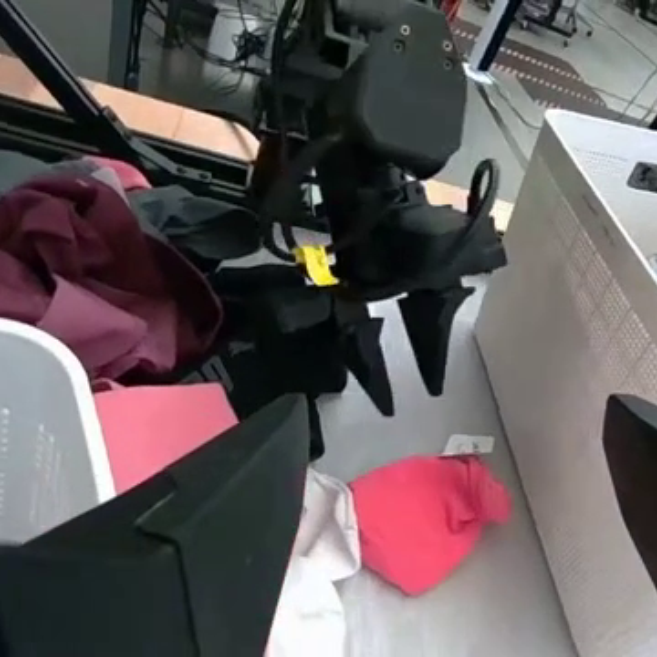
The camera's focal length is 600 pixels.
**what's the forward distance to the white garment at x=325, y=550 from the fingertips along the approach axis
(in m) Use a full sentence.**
The axial distance from the jaws to the white garment at x=325, y=550 is 0.197 m.

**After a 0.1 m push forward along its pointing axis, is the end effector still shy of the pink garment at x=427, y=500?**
yep

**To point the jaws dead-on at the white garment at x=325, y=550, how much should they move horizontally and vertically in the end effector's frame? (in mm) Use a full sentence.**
It's 57 mm to the left and 201 mm down in the gripper's frame.

